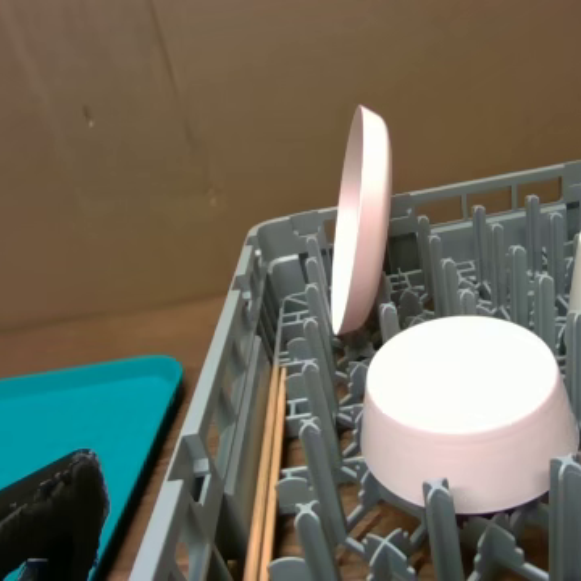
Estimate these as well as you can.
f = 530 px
Edge to edge, the white bowl at <470, 422> spans 4.1 in.
The real-world distance between the white bowl at <470, 422> and the pale-pink bowl at <365, 191> is approximately 6.6 in.
